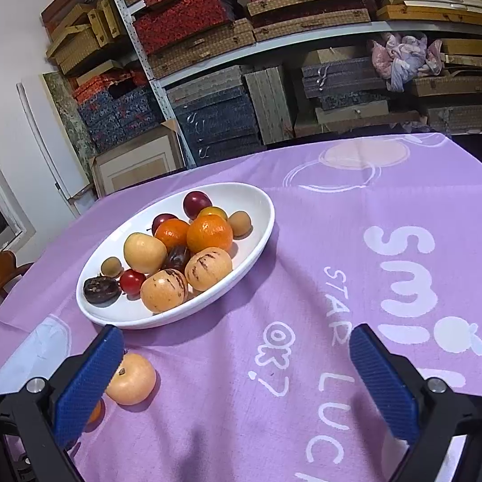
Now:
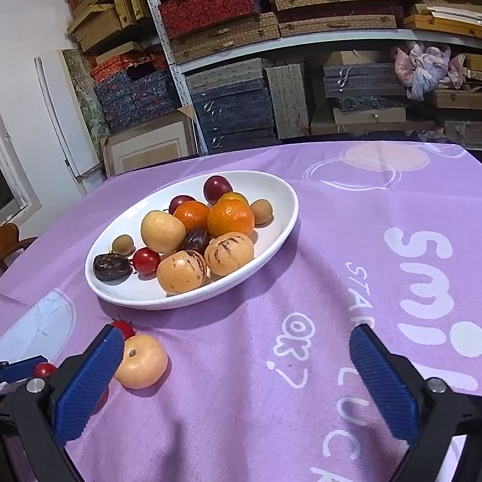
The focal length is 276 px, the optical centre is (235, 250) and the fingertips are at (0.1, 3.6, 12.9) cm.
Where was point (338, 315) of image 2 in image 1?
[318, 321]
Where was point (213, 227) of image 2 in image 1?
[192, 244]
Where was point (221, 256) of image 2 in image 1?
[199, 272]
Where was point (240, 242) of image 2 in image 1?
[216, 257]
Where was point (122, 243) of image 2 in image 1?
[110, 265]
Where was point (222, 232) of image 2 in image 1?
[201, 248]
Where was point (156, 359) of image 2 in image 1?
[144, 376]
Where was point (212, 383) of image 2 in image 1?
[198, 396]
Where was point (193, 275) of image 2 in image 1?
[173, 293]
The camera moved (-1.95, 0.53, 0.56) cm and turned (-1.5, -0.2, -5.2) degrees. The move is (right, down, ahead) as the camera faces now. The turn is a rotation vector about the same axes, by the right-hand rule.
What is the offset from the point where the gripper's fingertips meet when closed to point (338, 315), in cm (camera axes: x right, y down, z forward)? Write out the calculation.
Match in image 1: (318, 321)
Lens distortion: too large to triangulate
Depth ≈ 19.3 cm
Right of the camera ≈ 7.7 cm
Down from the camera ≈ 4.9 cm
From the fingertips = (right, down, depth) − fingertips = (7.7, 4.9, 19.3) − (0.1, 3.6, 12.9) = (7.6, 1.3, 6.4) cm
Between the fingers? no
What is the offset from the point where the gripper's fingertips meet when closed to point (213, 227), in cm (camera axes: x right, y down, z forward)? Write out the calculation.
Match in image 1: (192, 244)
Lens distortion: small
Corrected for the turn = (192, 244) rotated by (1.5, 0.2, 5.2) degrees = (194, 233)
Parallax in x = 194 − 213 = -19 px
Pixels from centre = 194 − 235 = -41 px
Depth = (focal length × move right − pixels from centre × move ahead) ÷ parallax = (276 × (-1.95) − (-41) × 0.56) ÷ (-19) = (-538.2 − (-22.96)) ÷ (-19) = -515.24 ÷ (-19) = 27.1 cm
Right of the camera = (x − centre x) × depth ÷ focal length = (213 − 235) × 27.1 ÷ 276 = -2.2 cm
Down from the camera = (y − centre y) × depth ÷ focal length = (227 − 250) × 27.1 ÷ 276 = -2.3 cm
From the fingertips = (right, down, depth) − fingertips = (-2.2, -2.3, 27.1) − (0.1, 3.6, 12.9) = (-2.3, -5.9, 14.2) cm
Between the fingers? no
